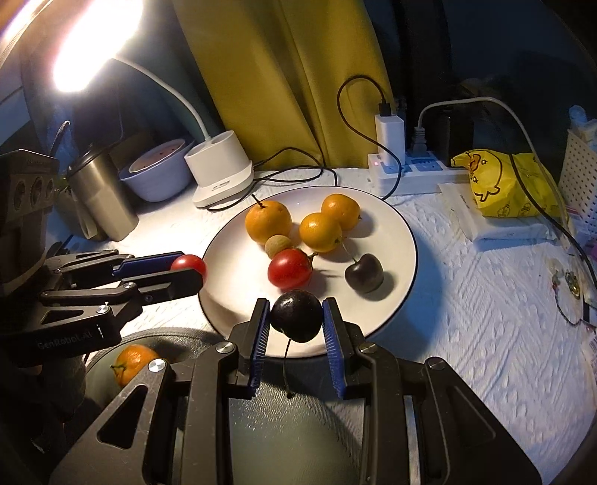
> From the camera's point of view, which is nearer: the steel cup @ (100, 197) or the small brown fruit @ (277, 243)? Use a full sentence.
Of the steel cup @ (100, 197) and the small brown fruit @ (277, 243), nearest the camera position is the small brown fruit.
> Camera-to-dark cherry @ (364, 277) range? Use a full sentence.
Looking through the camera, the dark cherry @ (364, 277) is about 15.1 cm away.
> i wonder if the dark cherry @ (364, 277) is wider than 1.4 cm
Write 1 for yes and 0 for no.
1
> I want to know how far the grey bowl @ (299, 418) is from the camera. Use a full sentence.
The distance from the camera to the grey bowl @ (299, 418) comes out to 11.0 cm.
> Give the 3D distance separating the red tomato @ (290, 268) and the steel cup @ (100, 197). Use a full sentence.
Between the red tomato @ (290, 268) and the steel cup @ (100, 197), the distance is 32.5 cm.
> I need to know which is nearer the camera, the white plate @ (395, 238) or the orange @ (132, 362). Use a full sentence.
Of the white plate @ (395, 238) and the orange @ (132, 362), the lower depth value goes to the orange.
